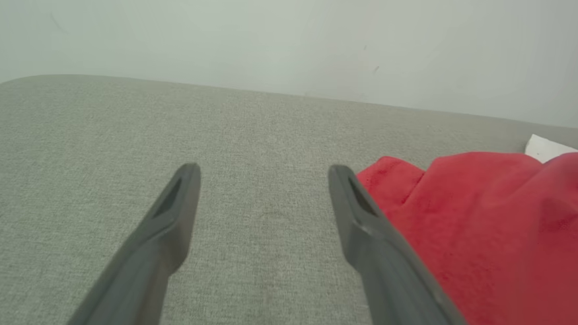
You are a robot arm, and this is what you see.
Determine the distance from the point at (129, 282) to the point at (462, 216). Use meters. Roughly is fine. Approx. 0.22 meters
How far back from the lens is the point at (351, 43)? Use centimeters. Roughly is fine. Approx. 59 centimeters
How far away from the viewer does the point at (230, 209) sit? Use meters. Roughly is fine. Approx. 0.23 meters
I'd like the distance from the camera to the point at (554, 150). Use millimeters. Approx. 401 millimeters
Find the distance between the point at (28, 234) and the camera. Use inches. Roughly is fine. Approx. 7 inches
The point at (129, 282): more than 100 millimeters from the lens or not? No
